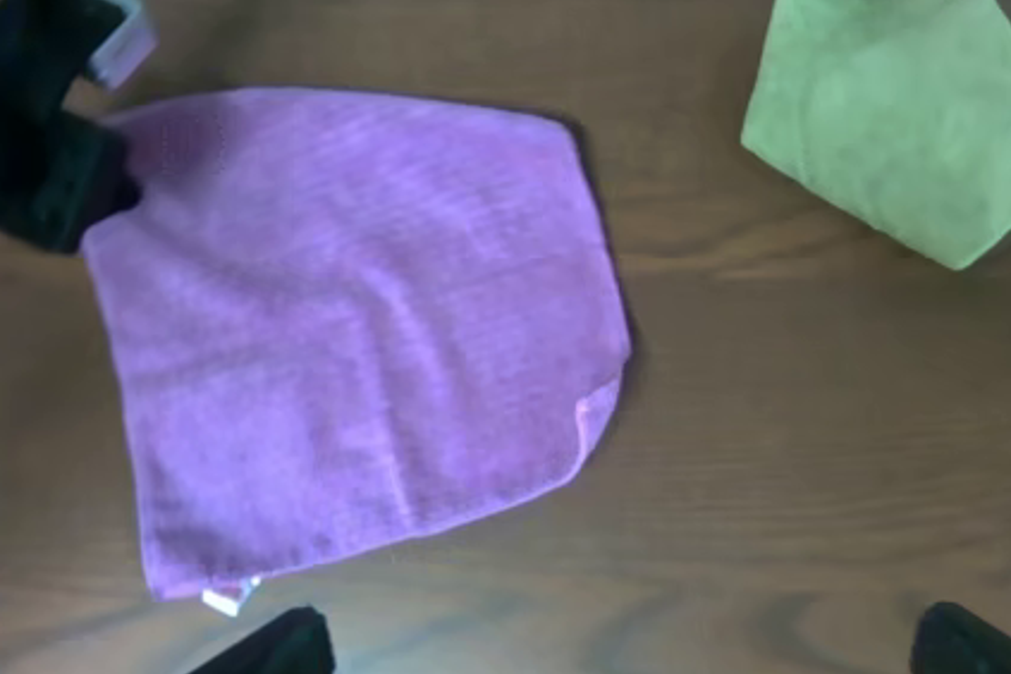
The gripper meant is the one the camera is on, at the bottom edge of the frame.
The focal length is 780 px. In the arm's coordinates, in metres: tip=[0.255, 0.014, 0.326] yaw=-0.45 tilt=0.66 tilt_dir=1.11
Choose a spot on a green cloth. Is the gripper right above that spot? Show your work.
Green cloth: at (897, 118)
Spot straight below the gripper: (609, 587)
Error right in the image ≈ 0.164 m
Error up in the image ≈ 0.265 m
Image right, in the arm's axes = (cos(yaw), sin(yaw)) = (cos(-0.45), sin(-0.45)) = (0.900, -0.435)
Image up, in the arm's axes = (-sin(yaw), cos(yaw)) = (0.435, 0.900)
Move = error right × image right + error up × image up = 0.164 × (0.900, -0.435) + 0.265 × (0.435, 0.900) = (0.263, 0.167) m
New position = tip + move = (0.255, 0.014) + (0.263, 0.167) = (0.518, 0.181) m
Distance to move = √(0.263² + 0.167²) = 0.312 m
Lined up (within 0.02 m)? 0.312 ≥ 0.02, so no
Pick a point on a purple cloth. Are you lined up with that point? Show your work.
Purple cloth: at (357, 285)
Spot straight below the gripper: (609, 587)
Error right in the image ≈ -0.150 m
Error up in the image ≈ 0.170 m
Image right, in the arm's axes = (cos(yaw), sin(yaw)) = (cos(-0.45), sin(-0.45)) = (0.900, -0.435)
Image up, in the arm's axes = (-sin(yaw), cos(yaw)) = (0.435, 0.900)
Move = error right × image right + error up × image up = -0.150 × (0.900, -0.435) + 0.170 × (0.435, 0.900) = (-0.061, 0.218) m
New position = tip + move = (0.255, 0.014) + (-0.061, 0.218) = (0.194, 0.232) m
Distance to move = √((-0.061)² + 0.218²) = 0.226 m
Lined up (within 0.02 m)? 0.226 ≥ 0.02, so no
